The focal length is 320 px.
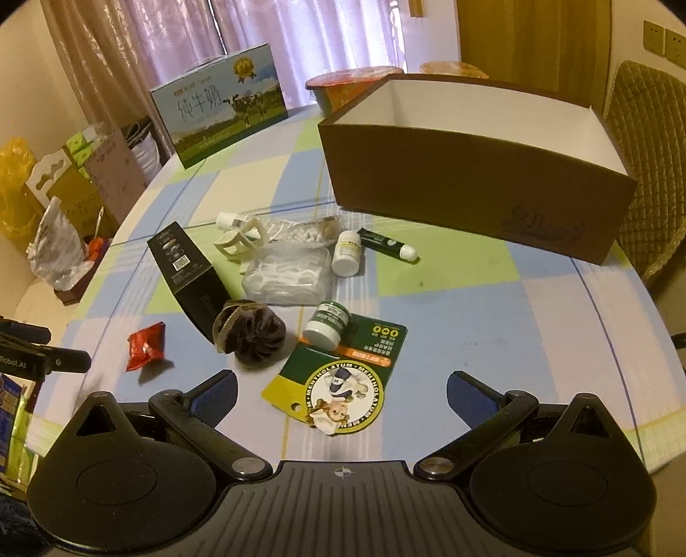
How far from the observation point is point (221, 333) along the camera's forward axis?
24.2 cm

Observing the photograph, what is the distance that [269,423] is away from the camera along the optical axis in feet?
0.781

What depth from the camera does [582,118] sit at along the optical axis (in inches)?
12.63

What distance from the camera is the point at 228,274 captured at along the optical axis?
36.4 centimetres

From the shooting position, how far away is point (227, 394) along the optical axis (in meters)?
0.111

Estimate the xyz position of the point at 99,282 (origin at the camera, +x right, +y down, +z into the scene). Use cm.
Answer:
(-40.2, -2.2, 42.1)

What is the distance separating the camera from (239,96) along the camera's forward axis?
1.843 ft

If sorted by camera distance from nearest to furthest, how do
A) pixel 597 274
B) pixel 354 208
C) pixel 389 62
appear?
pixel 597 274, pixel 354 208, pixel 389 62

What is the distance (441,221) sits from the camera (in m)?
0.342

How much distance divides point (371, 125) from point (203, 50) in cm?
145.2

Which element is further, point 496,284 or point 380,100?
point 380,100

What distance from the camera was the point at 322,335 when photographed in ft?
0.830

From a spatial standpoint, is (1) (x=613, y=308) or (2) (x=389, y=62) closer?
(1) (x=613, y=308)

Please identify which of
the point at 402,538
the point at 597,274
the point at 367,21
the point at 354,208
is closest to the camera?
the point at 402,538

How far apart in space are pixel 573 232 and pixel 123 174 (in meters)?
1.544

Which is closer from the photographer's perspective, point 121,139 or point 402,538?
point 402,538

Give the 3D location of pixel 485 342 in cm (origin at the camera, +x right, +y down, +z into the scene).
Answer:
(12.0, 3.8, 24.8)

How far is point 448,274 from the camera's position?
30.3cm

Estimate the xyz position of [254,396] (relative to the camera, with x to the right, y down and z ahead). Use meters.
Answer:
(-0.074, 0.085, 0.257)

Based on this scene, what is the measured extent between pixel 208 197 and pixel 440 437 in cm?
49.9

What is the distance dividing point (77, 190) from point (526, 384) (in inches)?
56.41

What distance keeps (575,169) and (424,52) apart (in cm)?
102.5

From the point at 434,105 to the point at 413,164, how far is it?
0.238 m
